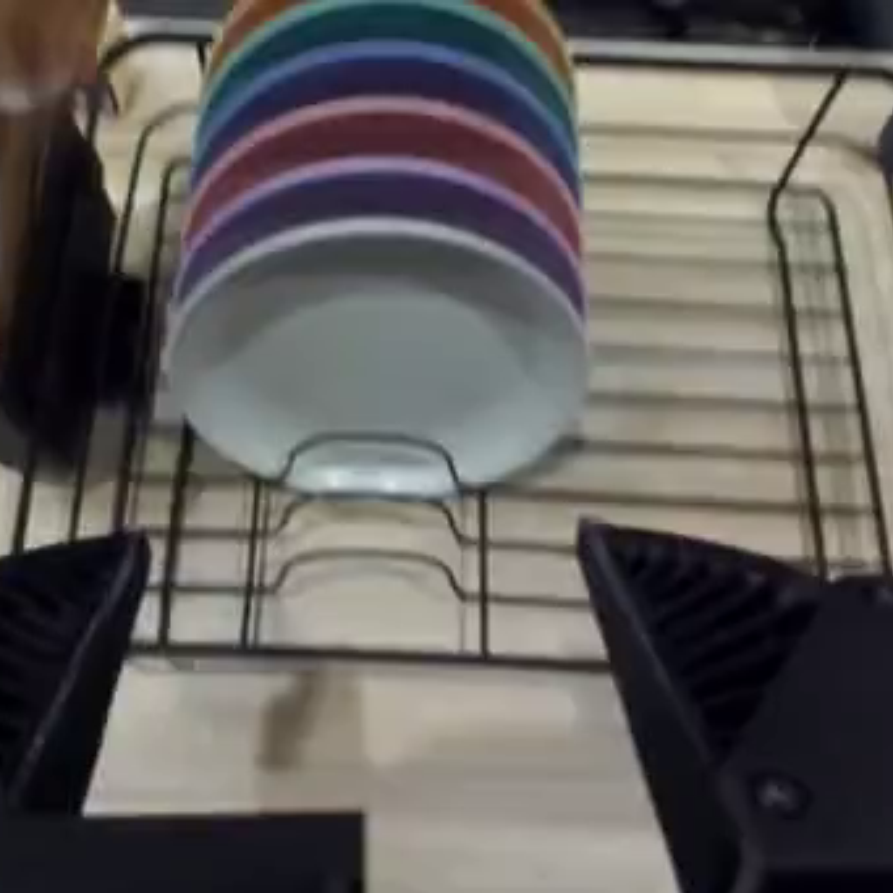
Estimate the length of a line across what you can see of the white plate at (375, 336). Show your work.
Physical size ≈ 17.1 cm
Edges: (166, 356), (585, 356)
Size in the image = 585 − 166 = 419 px
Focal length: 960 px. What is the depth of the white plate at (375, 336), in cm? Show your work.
Distance from the camera = focal length × physical size / size in the image = 960 × 17.1 / 419 = 39.2 cm
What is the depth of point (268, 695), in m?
0.443
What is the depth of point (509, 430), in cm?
44.0
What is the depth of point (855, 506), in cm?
47.5
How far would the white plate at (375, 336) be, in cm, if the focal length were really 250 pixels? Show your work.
Distance from the camera = focal length × physical size / size in the image = 250 × 17.1 / 419 = 10.2 cm
